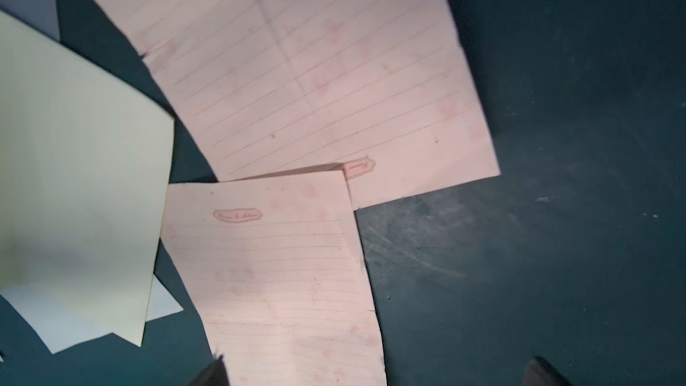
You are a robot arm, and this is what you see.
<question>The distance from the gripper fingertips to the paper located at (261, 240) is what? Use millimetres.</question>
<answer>125 millimetres from the fingertips.</answer>
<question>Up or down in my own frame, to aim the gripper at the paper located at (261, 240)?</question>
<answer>It's down.</answer>
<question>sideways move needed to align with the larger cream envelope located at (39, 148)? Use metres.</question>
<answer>About 0.212 metres to the left.</answer>
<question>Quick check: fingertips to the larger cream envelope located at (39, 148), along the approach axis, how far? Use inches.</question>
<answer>Approx. 5.3 inches.</answer>
